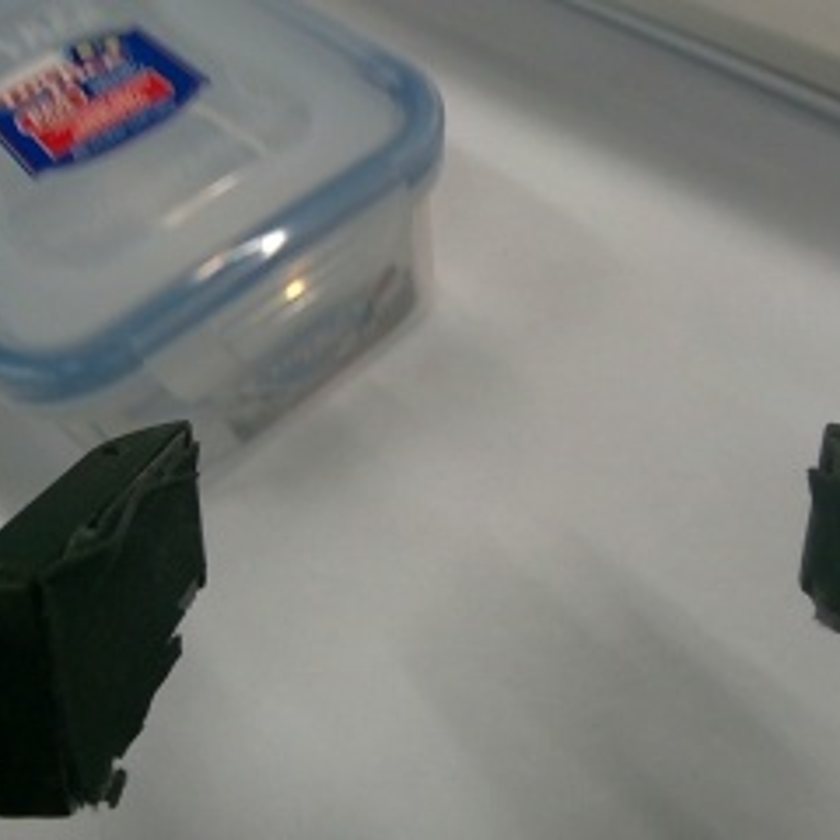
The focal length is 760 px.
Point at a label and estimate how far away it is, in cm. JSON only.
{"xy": [106, 89], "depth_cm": 14.3}
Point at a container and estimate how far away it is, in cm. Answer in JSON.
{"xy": [124, 173], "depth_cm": 13.0}
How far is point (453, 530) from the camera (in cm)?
14.6
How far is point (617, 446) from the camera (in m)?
0.152
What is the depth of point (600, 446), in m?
0.153
